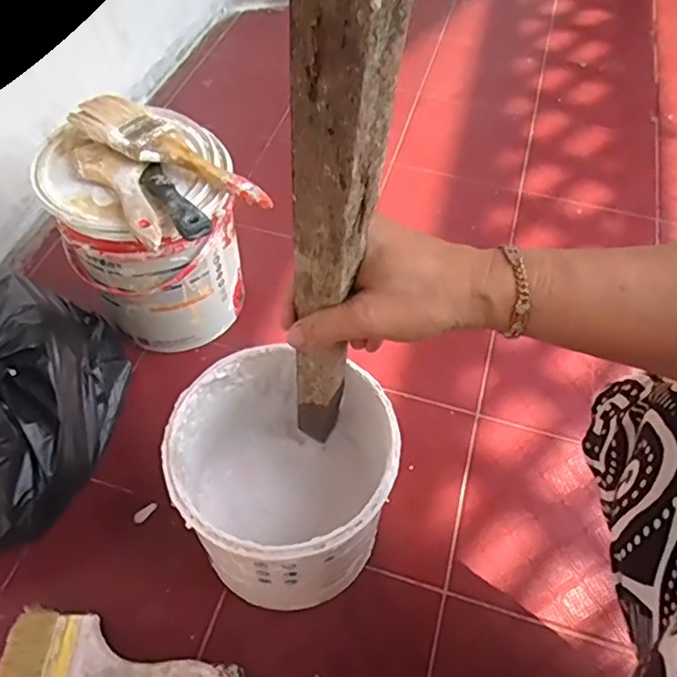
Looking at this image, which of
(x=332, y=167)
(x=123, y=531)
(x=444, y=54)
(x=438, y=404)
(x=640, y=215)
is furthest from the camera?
(x=444, y=54)

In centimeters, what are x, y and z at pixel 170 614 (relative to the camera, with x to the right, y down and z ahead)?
(-15.9, 26.1, 57.0)

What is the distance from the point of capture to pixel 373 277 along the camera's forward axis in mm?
331

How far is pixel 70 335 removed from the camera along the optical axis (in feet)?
1.983

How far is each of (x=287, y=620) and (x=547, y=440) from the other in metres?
0.338

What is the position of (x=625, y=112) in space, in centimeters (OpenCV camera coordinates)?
(47.7, -37.5, 100.1)

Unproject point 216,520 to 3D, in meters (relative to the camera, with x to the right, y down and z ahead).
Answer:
(-0.112, 0.167, 0.551)

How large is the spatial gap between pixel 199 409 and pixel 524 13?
1.076 m

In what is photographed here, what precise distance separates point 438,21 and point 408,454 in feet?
2.986

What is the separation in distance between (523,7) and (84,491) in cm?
117.3

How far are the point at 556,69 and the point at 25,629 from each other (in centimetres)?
114.9

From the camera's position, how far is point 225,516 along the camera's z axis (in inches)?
21.86

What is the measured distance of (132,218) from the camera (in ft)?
1.777

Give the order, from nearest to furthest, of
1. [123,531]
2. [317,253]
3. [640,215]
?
1. [317,253]
2. [123,531]
3. [640,215]

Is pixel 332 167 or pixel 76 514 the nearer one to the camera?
pixel 332 167

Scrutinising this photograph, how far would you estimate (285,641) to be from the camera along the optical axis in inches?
21.55

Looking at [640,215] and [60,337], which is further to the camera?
[640,215]

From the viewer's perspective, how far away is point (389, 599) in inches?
22.51

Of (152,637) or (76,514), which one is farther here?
(76,514)

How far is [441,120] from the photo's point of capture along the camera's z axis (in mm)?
977

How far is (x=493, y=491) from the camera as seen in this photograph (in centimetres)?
63.8

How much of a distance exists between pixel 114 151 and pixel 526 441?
52.7 centimetres

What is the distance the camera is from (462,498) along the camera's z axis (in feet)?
2.074
